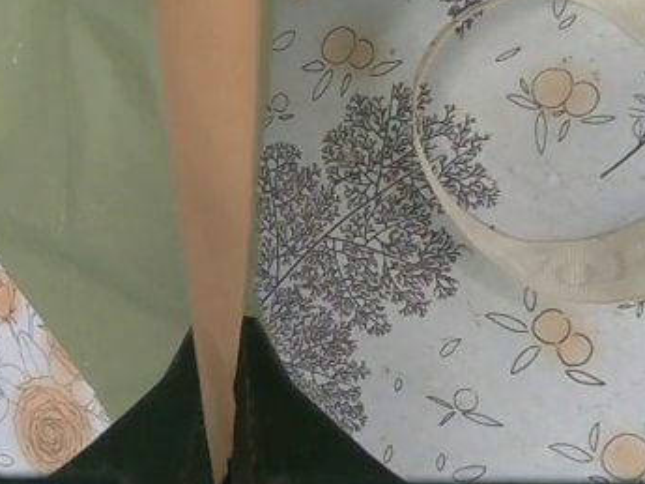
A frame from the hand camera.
Question: Is the surface at [397, 372] or the surface at [275, 397] the nearer one?
Answer: The surface at [275, 397]

Question: How far are the surface at [397, 372] and the surface at [275, 397] from each other (millimetres)?
Answer: 134 millimetres

Question: For the surface at [363, 369] and the surface at [606, 56], whose distance to the camera is larger?
Answer: The surface at [363, 369]

Question: If you stretched a string from the surface at [477, 299] straight to the surface at [511, 92], how long would it be (millimetres)?
Answer: 55 millimetres

Question: how far away is the surface at [511, 92] from the camera in this shot
[millimetres]
Answer: 211 millimetres

Question: From the surface at [401, 118], how far is the surface at [363, 369] (millimetres)?
Answer: 73 millimetres

